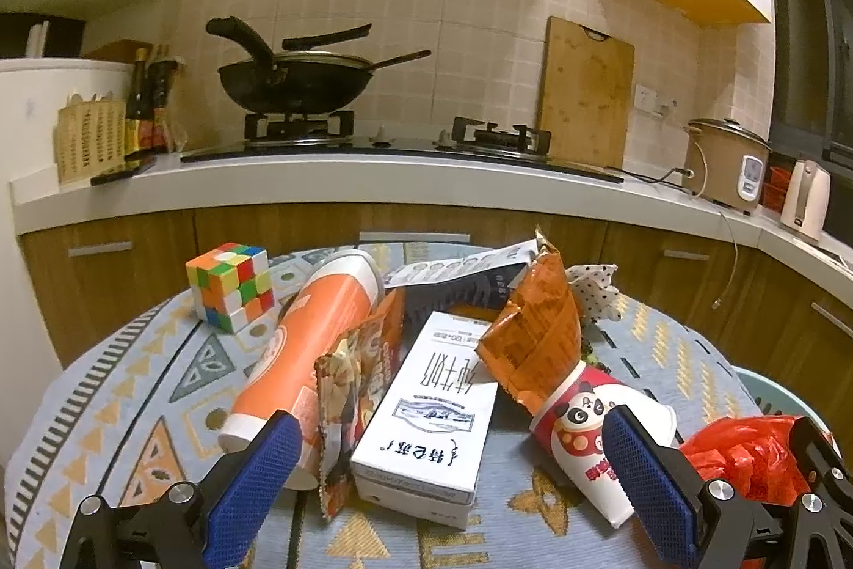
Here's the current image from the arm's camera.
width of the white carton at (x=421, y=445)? About 5.2 cm
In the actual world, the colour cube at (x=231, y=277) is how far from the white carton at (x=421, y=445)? About 20.6 cm
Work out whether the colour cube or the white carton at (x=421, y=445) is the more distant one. The colour cube
